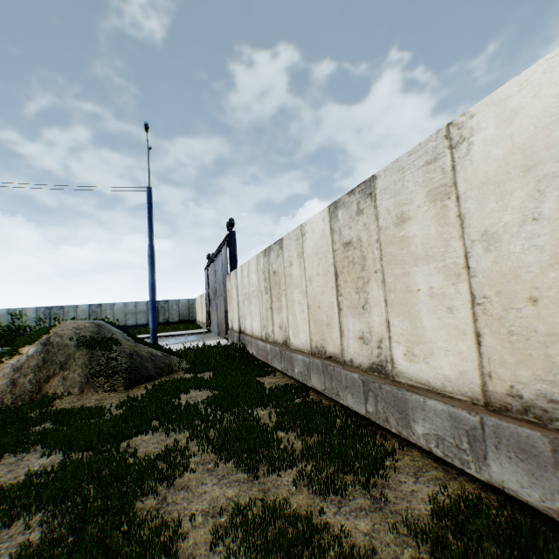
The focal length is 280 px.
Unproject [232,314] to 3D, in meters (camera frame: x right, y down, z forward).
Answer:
(-2.36, 1.78, 14.09)

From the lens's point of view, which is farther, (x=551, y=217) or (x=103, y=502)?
(x=103, y=502)

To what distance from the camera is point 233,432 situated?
165 inches

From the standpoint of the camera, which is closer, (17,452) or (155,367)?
(17,452)

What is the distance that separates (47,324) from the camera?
1221 inches

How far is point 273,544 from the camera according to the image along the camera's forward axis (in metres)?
2.30

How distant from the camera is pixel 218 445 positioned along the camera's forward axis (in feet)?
12.9

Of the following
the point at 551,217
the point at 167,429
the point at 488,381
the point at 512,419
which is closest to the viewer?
the point at 551,217

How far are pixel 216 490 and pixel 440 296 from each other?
10.9 ft

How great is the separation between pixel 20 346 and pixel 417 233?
9613 mm

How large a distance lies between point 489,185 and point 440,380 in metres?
2.10

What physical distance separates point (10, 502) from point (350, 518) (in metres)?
3.52

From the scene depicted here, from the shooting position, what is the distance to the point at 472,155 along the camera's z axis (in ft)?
9.07

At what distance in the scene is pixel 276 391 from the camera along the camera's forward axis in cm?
603

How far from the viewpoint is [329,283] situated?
534 centimetres

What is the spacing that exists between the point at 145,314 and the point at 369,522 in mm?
36524

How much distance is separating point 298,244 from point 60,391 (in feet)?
22.5

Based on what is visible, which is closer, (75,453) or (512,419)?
(512,419)

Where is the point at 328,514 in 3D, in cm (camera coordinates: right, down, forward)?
(47, 223, 265)

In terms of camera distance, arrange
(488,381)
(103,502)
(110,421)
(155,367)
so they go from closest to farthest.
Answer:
(488,381) < (103,502) < (110,421) < (155,367)

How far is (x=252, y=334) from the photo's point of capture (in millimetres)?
10633

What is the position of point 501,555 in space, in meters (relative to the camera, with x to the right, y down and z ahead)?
(1.49, 1.84, 1.87)

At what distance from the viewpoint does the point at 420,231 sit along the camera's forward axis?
3361mm
